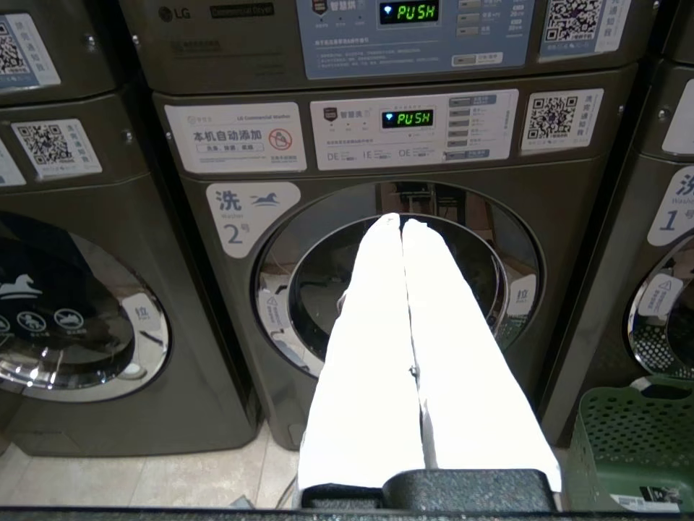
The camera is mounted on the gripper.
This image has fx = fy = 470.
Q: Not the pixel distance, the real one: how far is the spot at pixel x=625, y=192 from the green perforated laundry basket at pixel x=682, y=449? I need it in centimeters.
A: approximately 74.5 centimetres
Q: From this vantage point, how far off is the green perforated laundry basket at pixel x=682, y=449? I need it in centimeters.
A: approximately 109.4 centimetres
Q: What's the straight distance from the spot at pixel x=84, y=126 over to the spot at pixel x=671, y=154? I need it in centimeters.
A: approximately 84.3 centimetres
